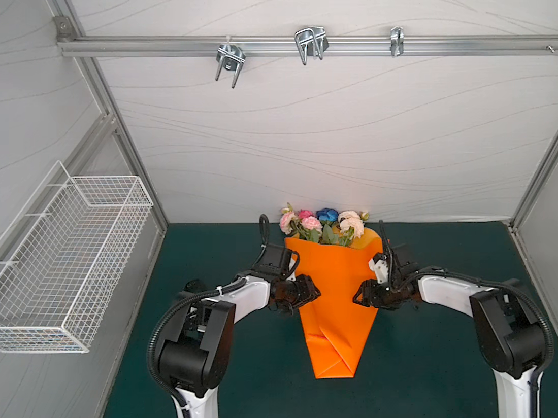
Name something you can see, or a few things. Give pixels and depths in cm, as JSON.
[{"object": "small metal bracket", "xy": [396, 43], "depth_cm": 80.3}, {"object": "aluminium top crossbar", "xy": [69, 46], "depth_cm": 79.1}, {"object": "white wire basket", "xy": [50, 283], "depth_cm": 69.6}]
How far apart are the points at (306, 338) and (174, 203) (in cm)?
63.6
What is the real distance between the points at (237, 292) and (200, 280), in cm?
48.8
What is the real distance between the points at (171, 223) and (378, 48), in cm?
83.7
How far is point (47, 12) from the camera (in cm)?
76.1
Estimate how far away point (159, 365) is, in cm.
53.4
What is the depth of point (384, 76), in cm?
89.3
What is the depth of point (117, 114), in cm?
94.8
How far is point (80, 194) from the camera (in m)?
0.80
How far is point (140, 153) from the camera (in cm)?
105.6
